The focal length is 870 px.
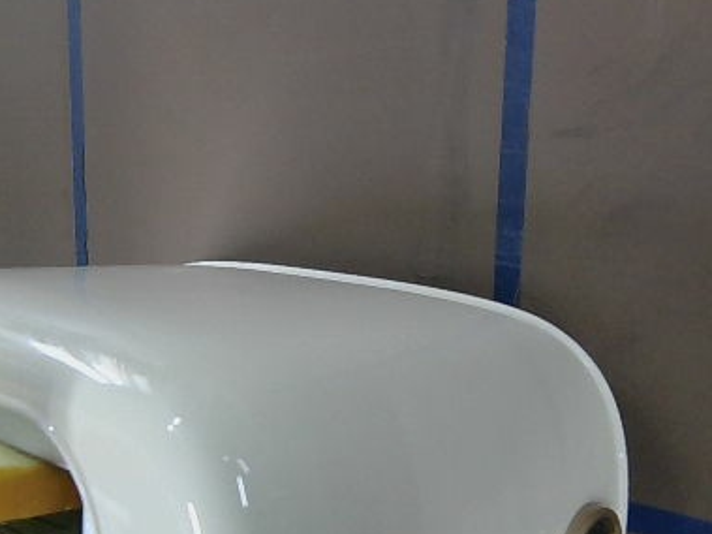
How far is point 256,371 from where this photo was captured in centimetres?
17.7

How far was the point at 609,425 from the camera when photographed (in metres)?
0.25

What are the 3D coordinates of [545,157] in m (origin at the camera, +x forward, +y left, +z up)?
(0.284, -0.061, 0.035)

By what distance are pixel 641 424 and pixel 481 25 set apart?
0.457ft

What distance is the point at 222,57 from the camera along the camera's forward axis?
373 mm

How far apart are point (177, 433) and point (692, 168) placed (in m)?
0.17

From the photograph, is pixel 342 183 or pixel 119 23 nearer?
pixel 342 183

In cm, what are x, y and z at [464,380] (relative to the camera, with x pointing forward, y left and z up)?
(21.0, -2.6, -2.8)

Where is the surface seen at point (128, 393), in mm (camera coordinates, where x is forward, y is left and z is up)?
(169, 44, -25)

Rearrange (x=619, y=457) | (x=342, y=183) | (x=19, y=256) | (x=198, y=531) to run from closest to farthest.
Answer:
(x=198, y=531) < (x=619, y=457) < (x=342, y=183) < (x=19, y=256)

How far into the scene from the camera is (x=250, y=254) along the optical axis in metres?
0.37

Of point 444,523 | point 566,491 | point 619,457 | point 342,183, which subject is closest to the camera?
point 444,523

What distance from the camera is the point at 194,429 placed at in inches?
6.32

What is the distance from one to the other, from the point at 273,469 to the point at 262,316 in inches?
2.10

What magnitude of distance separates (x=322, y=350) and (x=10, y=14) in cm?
36.0

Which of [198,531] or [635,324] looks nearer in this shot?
[198,531]

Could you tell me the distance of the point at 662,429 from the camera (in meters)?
0.27

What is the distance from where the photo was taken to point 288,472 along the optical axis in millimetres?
162

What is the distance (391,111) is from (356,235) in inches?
1.90

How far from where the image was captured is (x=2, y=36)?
478 mm

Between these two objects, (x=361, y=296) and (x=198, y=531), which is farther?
(x=361, y=296)

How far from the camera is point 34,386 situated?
185 mm

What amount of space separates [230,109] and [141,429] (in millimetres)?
230
